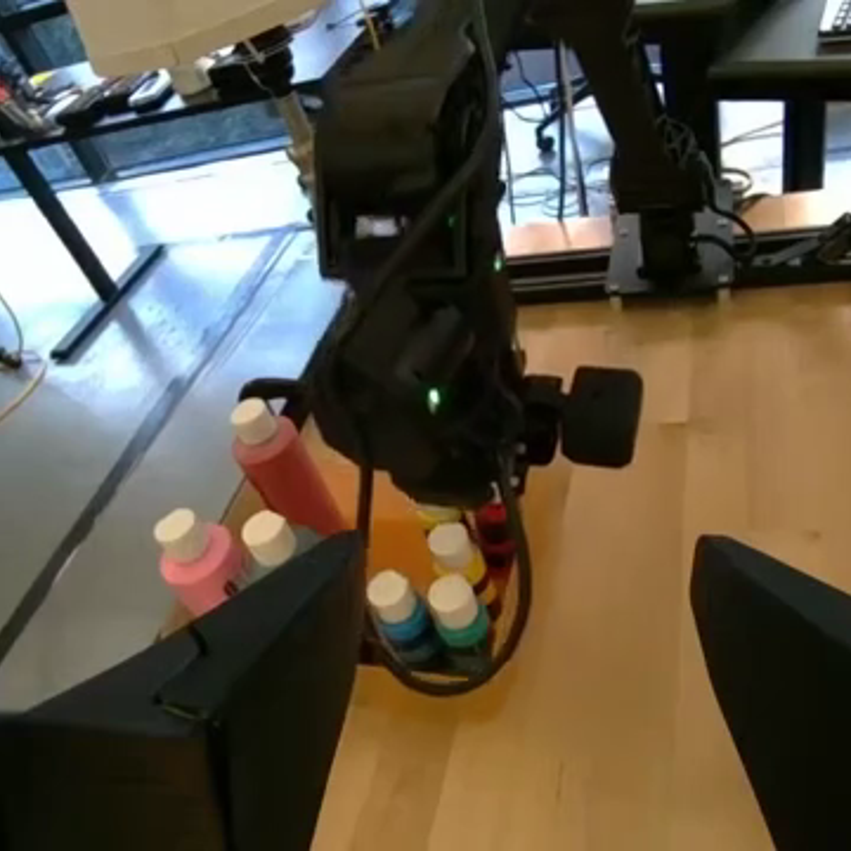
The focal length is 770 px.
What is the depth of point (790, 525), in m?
0.558
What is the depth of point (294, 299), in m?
2.754
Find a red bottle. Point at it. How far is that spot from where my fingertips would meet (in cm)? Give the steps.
Where the fingertips would meet: pixel (527, 566), depth ≈ 11.0 cm
Red bottle: pixel (273, 457), depth ≈ 55.4 cm
Ahead = object depth − fingertip depth = 55.4 − 11.0 = 44.4 cm
Right of the fingertips ≈ -14.3 cm
Down from the fingertips ≈ -0.2 cm
Distance = √(ahead² + right² + down²) = √(44.4² + (-14.3)² + (-0.2)²) = 46.6 cm
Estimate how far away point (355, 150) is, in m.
0.325
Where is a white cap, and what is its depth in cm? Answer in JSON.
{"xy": [251, 417], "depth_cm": 54.6}
